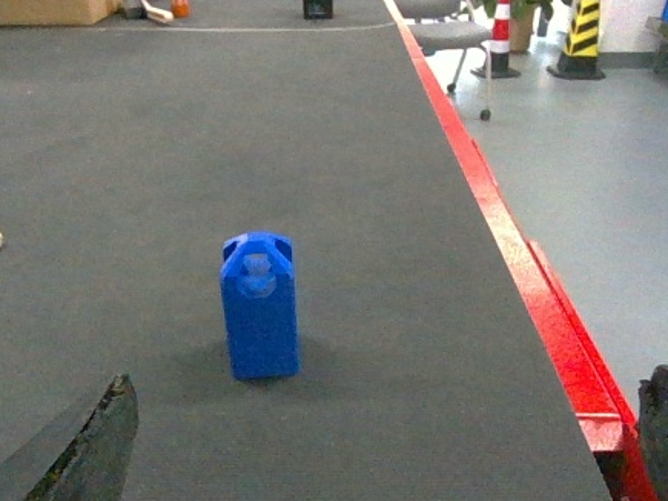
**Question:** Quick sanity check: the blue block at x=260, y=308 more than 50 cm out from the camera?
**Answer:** nope

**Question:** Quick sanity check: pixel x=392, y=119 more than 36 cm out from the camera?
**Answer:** yep

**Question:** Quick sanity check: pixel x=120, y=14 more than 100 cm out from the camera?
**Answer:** yep

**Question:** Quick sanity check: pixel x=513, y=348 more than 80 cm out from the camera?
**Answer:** nope

